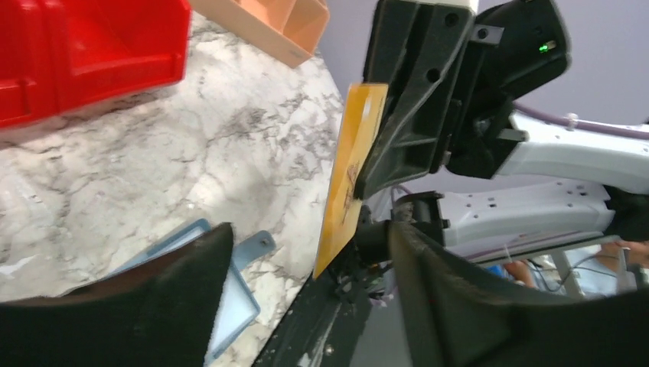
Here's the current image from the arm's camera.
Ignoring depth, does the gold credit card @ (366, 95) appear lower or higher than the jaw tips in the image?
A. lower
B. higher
B. higher
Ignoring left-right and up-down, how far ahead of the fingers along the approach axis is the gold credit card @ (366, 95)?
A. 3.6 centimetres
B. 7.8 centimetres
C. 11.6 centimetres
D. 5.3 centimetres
A. 3.6 centimetres
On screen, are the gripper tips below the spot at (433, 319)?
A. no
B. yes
A. no
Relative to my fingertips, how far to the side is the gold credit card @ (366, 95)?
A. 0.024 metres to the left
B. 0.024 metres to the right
B. 0.024 metres to the right
